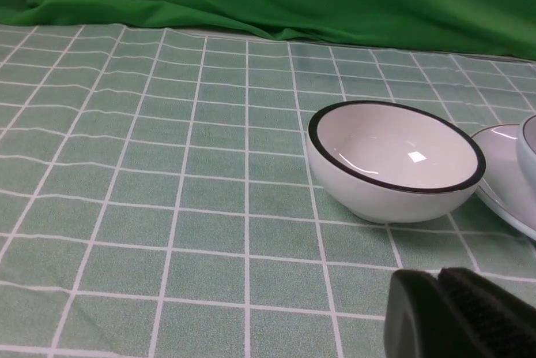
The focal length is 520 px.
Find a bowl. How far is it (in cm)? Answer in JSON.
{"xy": [397, 164], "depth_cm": 38.2}
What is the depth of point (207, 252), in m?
0.323
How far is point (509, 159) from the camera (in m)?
0.404
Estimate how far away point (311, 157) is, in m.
0.342
